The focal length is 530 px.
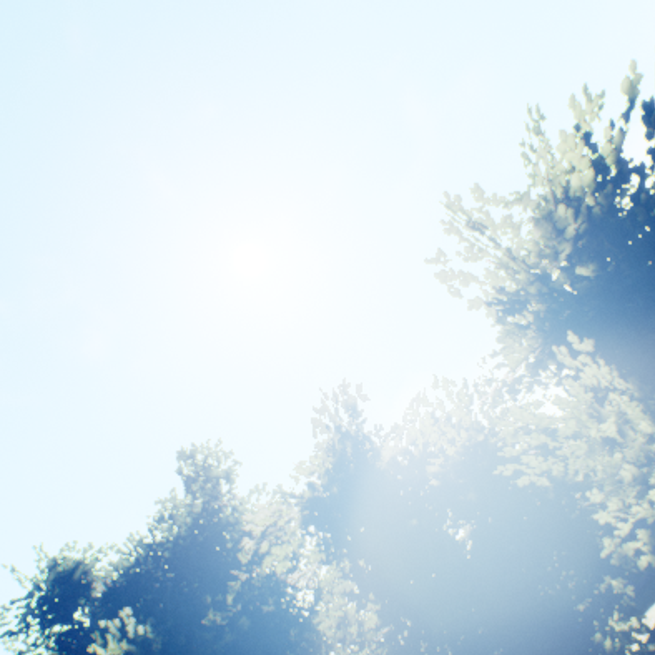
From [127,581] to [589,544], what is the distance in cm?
4144

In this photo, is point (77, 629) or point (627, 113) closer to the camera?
point (627, 113)

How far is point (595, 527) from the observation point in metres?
6.38

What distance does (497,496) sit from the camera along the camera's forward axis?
7.13 meters

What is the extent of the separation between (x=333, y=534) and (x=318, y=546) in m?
0.36

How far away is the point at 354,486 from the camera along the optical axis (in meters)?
8.48

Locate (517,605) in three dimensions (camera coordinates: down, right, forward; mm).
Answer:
(3912, 2671, 6769)

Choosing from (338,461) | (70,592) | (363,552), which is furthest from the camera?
(70,592)

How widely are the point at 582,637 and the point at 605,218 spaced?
6.67m

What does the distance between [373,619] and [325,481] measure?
111 inches

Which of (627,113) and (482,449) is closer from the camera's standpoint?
(627,113)

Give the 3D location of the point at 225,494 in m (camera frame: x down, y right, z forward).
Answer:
(14.70, -8.65, 45.60)

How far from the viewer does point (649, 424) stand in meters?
2.84

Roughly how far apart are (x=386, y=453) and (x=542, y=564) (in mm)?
2961

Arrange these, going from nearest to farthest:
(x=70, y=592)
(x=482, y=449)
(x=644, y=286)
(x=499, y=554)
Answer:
1. (x=644, y=286)
2. (x=499, y=554)
3. (x=482, y=449)
4. (x=70, y=592)

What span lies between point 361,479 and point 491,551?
276 cm

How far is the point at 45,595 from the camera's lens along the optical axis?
133ft

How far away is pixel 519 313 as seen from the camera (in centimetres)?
425

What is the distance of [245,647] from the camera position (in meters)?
30.2

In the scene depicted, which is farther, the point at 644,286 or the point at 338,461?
the point at 338,461

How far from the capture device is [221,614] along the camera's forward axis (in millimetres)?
28084

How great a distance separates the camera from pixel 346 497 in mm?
8754

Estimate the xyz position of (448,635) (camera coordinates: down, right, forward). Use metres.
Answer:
(4.63, 1.81, 7.27)
